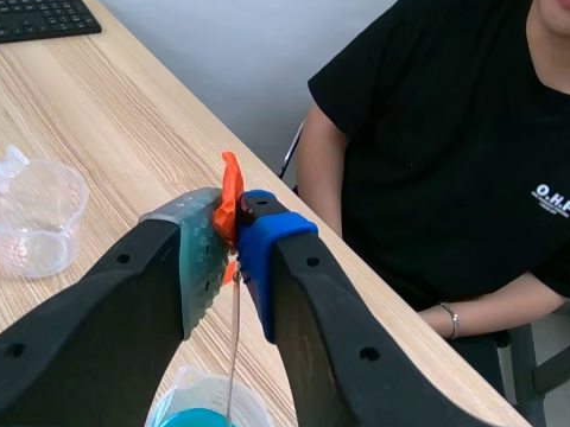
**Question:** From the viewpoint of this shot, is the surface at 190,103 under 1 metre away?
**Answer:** Yes.

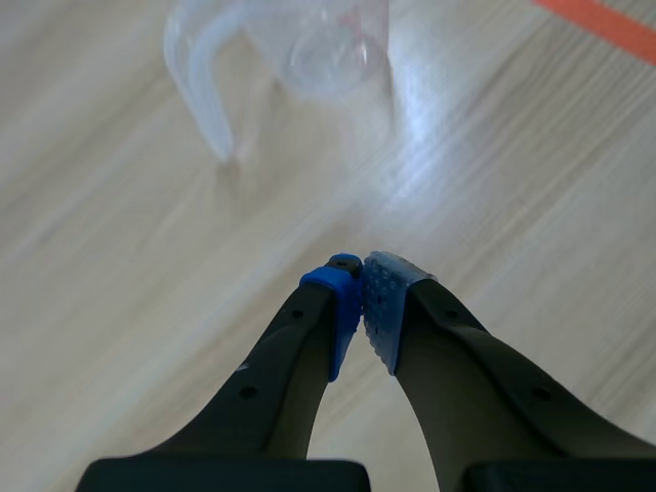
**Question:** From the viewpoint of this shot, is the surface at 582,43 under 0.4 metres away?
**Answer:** Yes.

